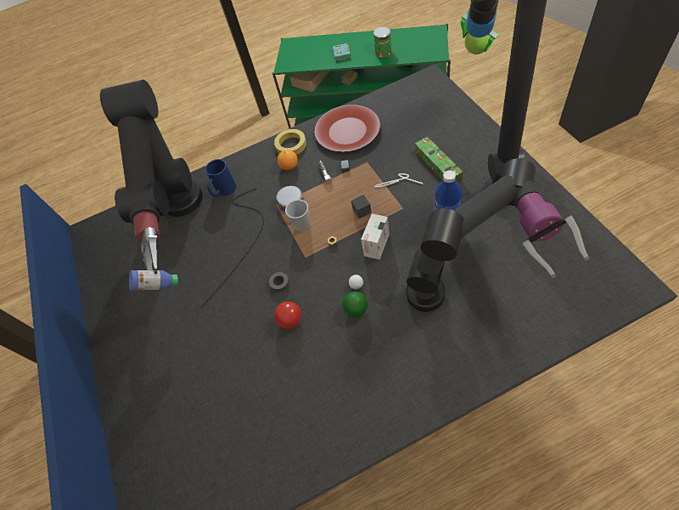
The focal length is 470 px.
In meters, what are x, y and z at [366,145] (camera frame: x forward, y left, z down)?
(1.613, -0.091, -0.371)

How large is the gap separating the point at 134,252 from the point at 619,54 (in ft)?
7.296

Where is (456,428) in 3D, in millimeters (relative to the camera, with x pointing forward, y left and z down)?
(1909, -470, 699)

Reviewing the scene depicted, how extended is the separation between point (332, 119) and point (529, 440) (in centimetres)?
143.7

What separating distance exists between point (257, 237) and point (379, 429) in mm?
678

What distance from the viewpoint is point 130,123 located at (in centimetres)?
130.7

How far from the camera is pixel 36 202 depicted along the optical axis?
1451mm

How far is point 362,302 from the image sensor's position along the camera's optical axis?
1235mm

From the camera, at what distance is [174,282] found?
1263 millimetres

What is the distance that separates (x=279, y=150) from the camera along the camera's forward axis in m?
1.627

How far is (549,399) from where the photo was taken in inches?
75.45

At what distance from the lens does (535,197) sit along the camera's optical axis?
1.070 metres

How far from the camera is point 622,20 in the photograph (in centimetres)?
202.7

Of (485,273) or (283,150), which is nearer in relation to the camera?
(485,273)

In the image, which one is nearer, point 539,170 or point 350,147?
point 539,170

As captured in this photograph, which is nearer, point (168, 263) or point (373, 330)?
point (373, 330)

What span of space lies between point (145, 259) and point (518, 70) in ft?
3.480
